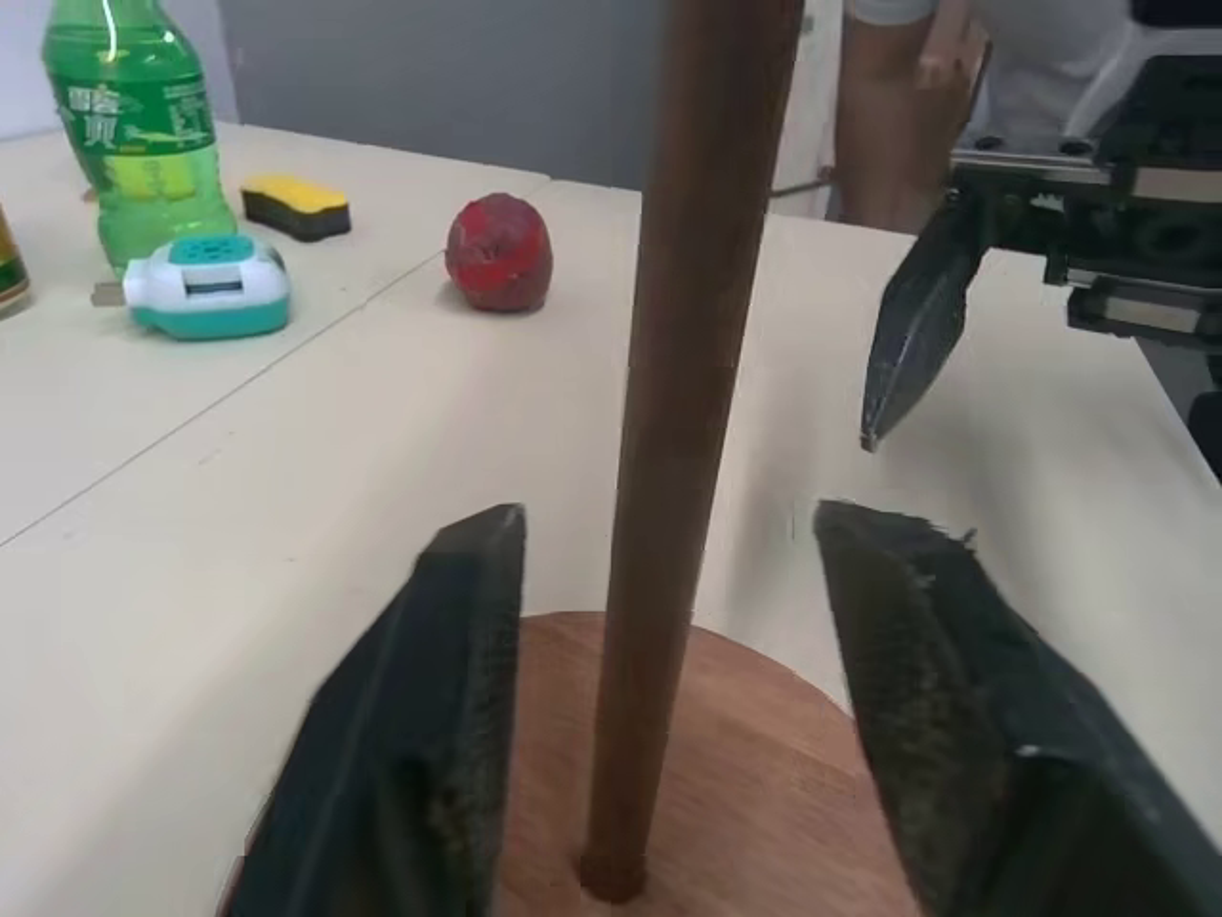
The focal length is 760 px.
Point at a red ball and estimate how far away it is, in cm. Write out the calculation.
Pixel: (499, 247)
Endpoints: (499, 193), (499, 312)
Size in the image = 312 - 193 = 119 px
Actual size ~ 5.9 cm
Distance from the camera = focal length * actual size / size in the image = 760 * 5.9 / 119 = 37.7 cm
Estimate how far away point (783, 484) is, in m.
0.294
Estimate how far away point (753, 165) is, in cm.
7.1
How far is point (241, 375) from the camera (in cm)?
33.5
